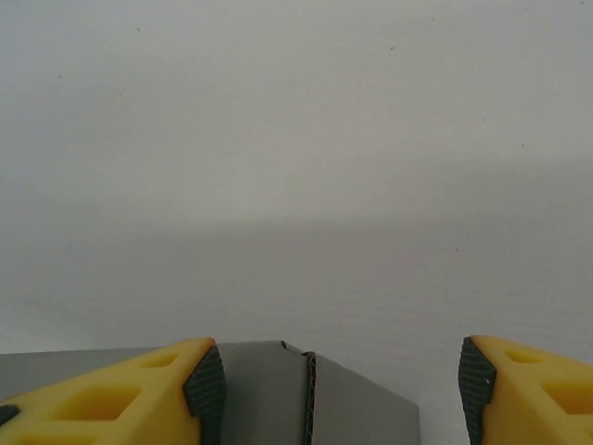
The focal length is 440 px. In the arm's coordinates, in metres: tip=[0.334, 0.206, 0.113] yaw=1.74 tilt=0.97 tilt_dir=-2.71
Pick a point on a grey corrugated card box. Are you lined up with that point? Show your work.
Grey corrugated card box: pixel (298, 408)
Spot straight below the gripper: (431, 384)
Offset right in the image: about -0.011 m
Offset up in the image: about -0.009 m
Image right, in the arm's axes = (cos(yaw), sin(yaw)) = (cos(1.74), sin(1.74)) = (-0.168, 0.986)
Image up, in the arm's axes = (-sin(yaw), cos(yaw)) = (-0.986, -0.168)
Move = offset right * image right + offset up * image up = -0.011 * (-0.168, 0.986) + (-0.009) * (-0.986, -0.168) = (0.011, -0.009) m
Target = tip + move = (0.334, 0.206) + (0.011, -0.009) = (0.345, 0.197) m
Length of the move = sqrt(0.011^2 + (-0.009)^2) = 0.014 m
Lined up (within 0.02 m)? 0.014 < 0.02, so yes
